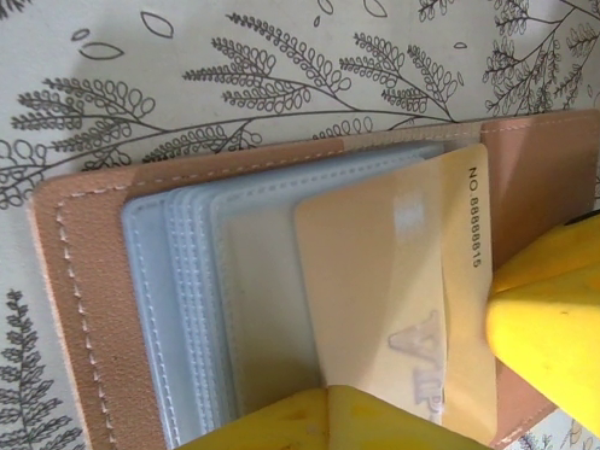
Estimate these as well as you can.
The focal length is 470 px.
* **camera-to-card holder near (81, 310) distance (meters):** 0.076
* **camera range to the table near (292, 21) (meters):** 0.092
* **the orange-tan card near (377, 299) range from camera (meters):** 0.095
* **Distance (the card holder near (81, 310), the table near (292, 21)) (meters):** 0.065
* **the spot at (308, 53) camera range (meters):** 0.095
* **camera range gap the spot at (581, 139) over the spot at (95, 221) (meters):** 0.077
